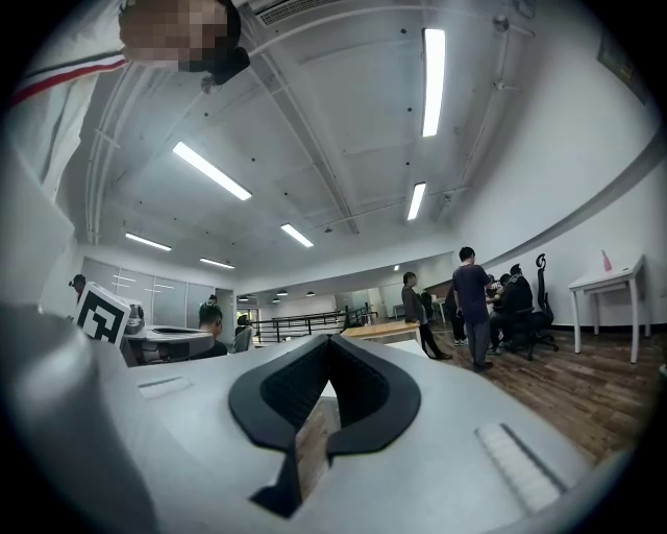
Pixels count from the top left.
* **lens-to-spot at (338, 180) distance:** 2.61m.
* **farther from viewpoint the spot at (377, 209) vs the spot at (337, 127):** The spot at (377, 209).
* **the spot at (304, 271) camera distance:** 4.62m.
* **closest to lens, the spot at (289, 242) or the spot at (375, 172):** The spot at (375, 172).
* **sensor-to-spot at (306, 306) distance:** 5.30m.
